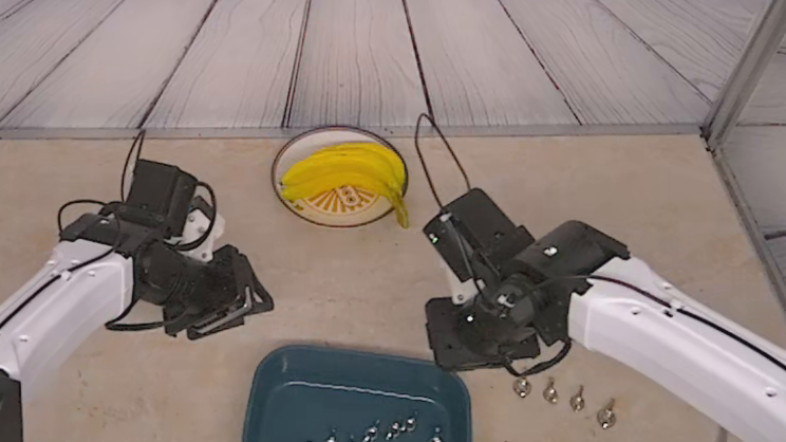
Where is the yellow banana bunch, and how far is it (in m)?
(373, 167), 1.118 m
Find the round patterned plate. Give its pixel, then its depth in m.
(333, 207), 1.134 m
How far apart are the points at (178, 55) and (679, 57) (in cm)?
73.8
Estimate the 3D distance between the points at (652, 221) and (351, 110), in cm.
46.6
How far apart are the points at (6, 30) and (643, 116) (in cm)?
97.6
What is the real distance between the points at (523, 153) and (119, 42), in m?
0.622
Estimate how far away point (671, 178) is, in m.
1.186
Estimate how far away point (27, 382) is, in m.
0.520
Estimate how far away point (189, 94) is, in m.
1.223
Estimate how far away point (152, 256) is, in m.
0.678
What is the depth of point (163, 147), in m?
1.230
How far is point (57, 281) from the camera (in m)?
0.593
